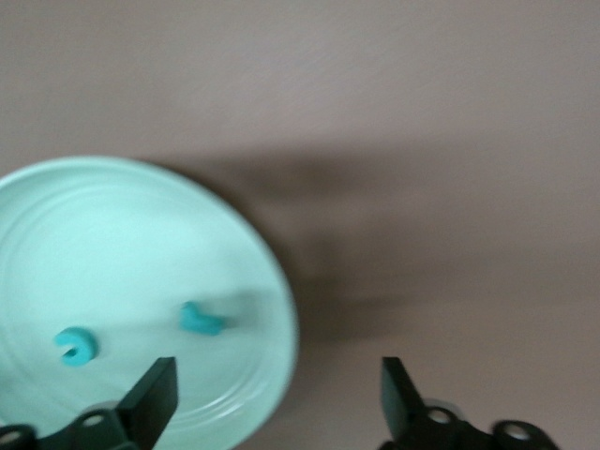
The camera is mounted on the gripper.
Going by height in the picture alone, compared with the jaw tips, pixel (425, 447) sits lower.
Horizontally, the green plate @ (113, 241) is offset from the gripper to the left.
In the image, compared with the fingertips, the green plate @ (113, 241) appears higher.
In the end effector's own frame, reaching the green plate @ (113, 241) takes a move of 9.7 cm left, 5.1 cm up and 4.6 cm forward.
